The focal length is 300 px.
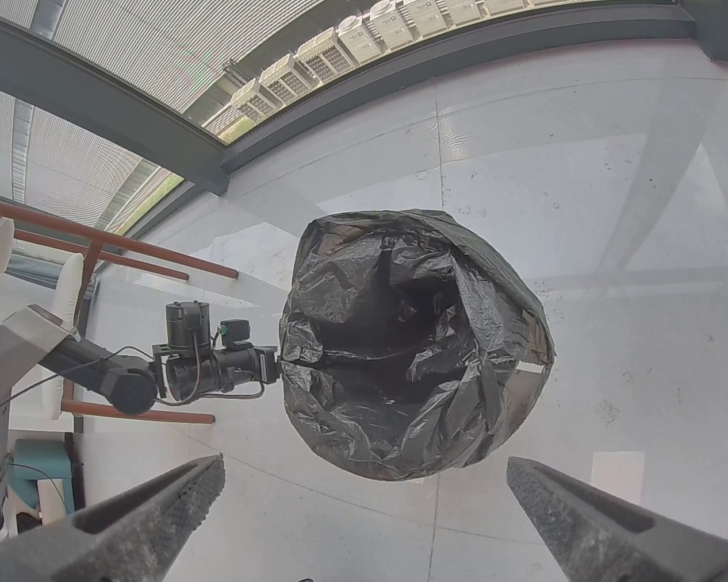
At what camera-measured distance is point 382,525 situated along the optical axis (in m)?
0.432

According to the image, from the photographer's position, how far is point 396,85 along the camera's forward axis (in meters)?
0.654

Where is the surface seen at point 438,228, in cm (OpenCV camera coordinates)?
(5.9, -5.1, 23.5)

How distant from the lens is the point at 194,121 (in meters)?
0.863

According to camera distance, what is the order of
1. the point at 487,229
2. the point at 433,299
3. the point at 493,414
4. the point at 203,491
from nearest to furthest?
the point at 203,491, the point at 493,414, the point at 433,299, the point at 487,229

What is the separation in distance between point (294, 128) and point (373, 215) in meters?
0.711

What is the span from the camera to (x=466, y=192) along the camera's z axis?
512 mm

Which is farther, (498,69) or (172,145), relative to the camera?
(172,145)

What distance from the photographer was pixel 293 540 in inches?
20.20

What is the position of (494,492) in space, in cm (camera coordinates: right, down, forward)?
(19.8, 30.0, 36.6)

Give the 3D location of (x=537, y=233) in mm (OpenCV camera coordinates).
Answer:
(274, -95, 430)

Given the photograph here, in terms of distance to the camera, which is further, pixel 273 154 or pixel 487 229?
pixel 273 154

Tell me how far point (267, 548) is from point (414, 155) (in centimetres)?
96.0

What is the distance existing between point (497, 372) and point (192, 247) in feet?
3.812

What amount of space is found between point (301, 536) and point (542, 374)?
2.037 feet

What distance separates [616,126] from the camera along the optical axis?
1.261 ft

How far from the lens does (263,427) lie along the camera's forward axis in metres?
0.633

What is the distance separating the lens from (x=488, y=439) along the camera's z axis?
8.00 inches

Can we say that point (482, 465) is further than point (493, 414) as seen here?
Yes

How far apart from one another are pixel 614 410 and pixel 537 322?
0.279 meters

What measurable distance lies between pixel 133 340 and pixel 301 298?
4.830ft

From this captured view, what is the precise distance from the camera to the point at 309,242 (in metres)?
0.328

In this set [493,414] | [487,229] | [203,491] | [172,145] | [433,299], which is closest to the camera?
[203,491]
